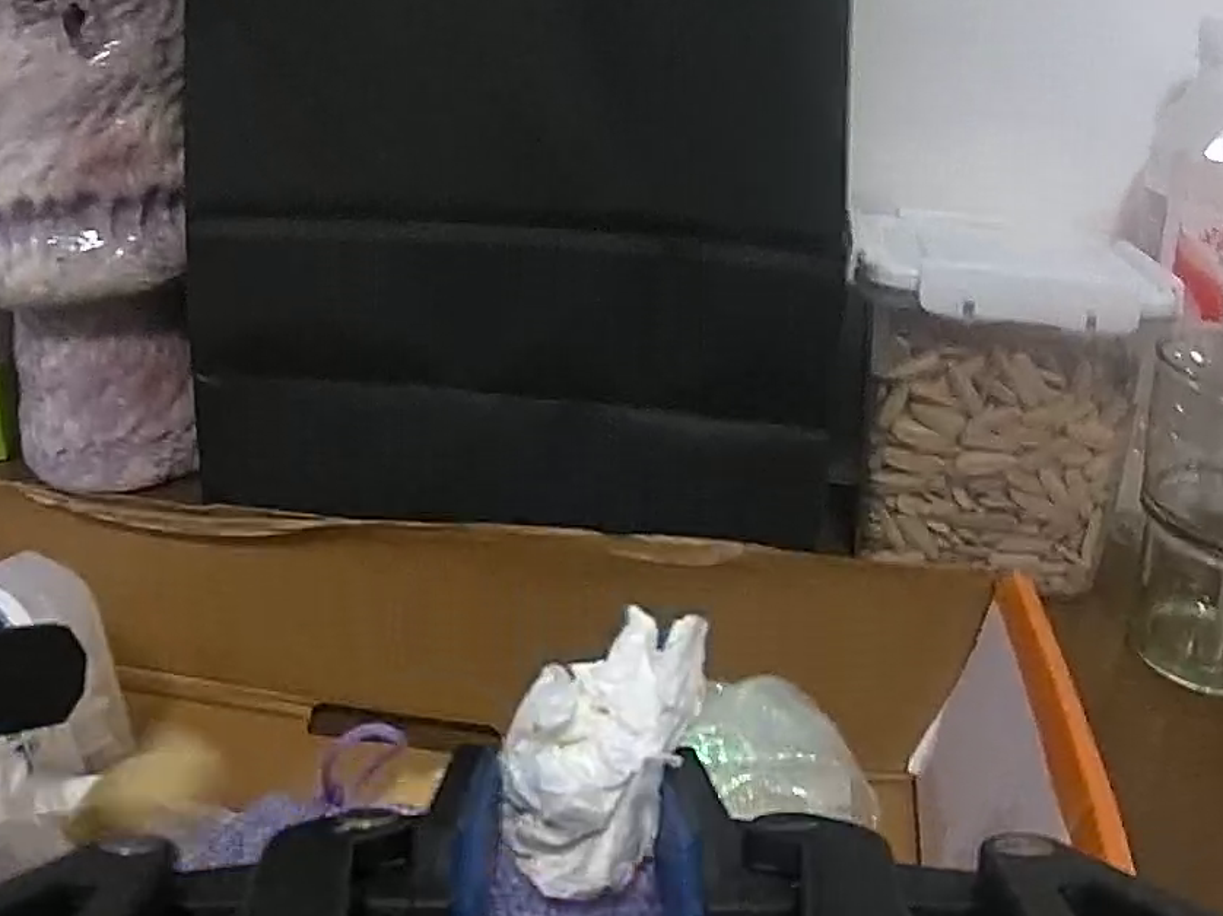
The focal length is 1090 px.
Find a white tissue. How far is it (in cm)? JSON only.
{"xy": [590, 735], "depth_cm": 13.8}
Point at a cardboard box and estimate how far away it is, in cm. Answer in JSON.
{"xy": [250, 630], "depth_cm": 31.2}
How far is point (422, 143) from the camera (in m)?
0.369
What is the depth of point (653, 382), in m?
0.381
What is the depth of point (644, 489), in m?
0.395
